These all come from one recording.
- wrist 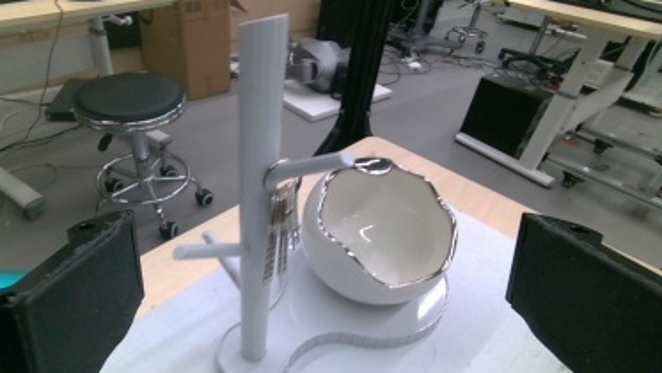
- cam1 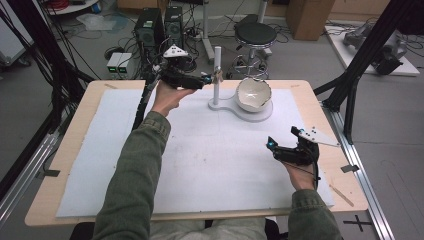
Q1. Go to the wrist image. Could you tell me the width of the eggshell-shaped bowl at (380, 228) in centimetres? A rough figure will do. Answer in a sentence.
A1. My estimate is 13 cm.

